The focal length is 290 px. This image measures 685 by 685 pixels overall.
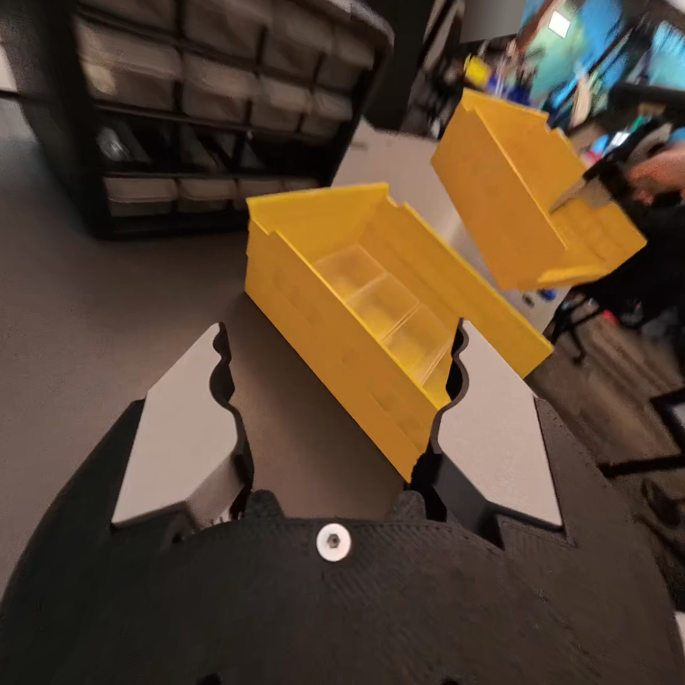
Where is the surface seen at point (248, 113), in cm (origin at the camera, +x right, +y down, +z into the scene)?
(-8.4, -20.3, 25.5)

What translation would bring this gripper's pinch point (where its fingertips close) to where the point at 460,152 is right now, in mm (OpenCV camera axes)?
(172, -262, 265)

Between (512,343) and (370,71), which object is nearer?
(370,71)

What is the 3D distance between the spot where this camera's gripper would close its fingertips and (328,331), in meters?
0.085

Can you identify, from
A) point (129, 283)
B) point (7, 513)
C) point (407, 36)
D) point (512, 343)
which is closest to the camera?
point (7, 513)

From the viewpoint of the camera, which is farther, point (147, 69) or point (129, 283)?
point (129, 283)

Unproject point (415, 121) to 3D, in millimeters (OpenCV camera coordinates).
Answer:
(963, -2933, 3813)

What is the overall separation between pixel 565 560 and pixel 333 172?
0.406 meters

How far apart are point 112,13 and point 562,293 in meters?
1.034

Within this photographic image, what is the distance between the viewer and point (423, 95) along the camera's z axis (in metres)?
3.879

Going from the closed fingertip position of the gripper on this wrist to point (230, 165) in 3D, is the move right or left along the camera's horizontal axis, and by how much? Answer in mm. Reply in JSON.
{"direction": "left", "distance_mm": 113}

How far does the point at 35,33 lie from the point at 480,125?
1.427ft

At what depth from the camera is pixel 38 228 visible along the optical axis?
242 mm

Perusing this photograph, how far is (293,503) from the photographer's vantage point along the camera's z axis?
0.218 m

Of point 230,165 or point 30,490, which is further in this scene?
point 230,165

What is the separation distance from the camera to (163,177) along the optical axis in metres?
0.252

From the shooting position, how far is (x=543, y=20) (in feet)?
13.569

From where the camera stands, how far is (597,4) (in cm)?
423.8

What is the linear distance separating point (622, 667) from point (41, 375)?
0.285 metres

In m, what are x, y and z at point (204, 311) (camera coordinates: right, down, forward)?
(-0.130, -0.029, 0.270)

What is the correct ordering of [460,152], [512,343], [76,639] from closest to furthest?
[76,639] → [512,343] → [460,152]

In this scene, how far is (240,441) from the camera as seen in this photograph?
0.239 ft

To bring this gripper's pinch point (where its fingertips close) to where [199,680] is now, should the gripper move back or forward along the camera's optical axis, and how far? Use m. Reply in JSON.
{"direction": "back", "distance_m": 0.116}

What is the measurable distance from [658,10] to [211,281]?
7.393m

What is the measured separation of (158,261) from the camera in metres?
0.276

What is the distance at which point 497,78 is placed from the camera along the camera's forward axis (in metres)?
3.604

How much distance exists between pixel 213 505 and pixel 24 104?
0.387 m
